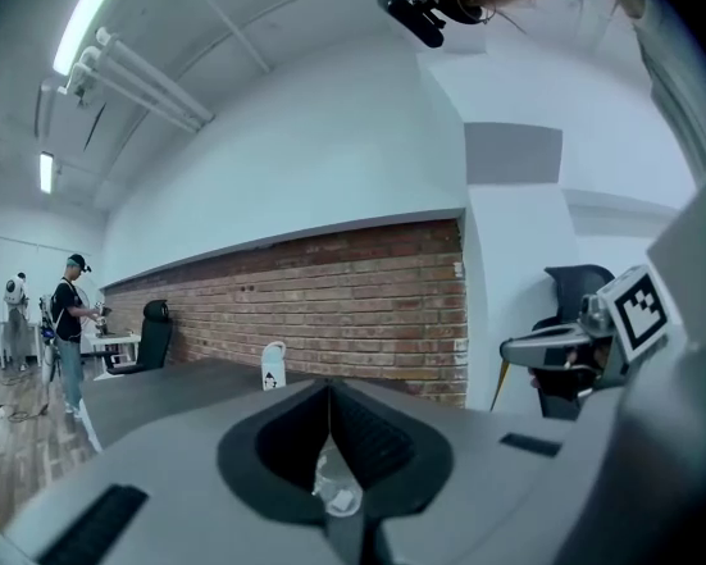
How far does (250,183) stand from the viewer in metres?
0.928

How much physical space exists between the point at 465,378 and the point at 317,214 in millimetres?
938

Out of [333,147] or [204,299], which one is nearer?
[333,147]

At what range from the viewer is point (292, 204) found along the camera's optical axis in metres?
0.836

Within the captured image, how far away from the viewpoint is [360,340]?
835mm

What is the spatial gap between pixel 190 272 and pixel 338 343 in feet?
4.208

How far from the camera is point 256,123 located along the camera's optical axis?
996 mm

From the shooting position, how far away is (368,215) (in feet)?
2.440

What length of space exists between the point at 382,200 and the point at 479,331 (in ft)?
1.990

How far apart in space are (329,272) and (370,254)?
0.209 m

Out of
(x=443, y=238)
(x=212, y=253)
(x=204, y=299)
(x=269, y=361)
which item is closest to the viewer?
(x=269, y=361)

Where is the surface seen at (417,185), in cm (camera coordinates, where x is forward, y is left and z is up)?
(71.1, -25.8, 38.3)

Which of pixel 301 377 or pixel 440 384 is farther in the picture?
pixel 301 377

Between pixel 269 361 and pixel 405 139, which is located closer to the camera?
pixel 269 361

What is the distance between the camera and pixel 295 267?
0.956 metres

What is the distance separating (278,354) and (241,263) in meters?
0.687

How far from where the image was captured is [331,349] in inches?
33.89

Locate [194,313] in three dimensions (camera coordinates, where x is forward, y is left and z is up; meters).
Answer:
(1.132, 1.152, -0.225)

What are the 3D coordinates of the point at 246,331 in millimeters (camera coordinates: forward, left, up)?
(990, 605, -282)

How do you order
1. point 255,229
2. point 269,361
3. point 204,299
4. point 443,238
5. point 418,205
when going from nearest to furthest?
1. point 269,361
2. point 418,205
3. point 443,238
4. point 255,229
5. point 204,299

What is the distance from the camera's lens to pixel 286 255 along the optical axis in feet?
3.208

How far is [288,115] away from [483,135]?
3.500 ft

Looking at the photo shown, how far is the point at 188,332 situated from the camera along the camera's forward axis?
112.8cm
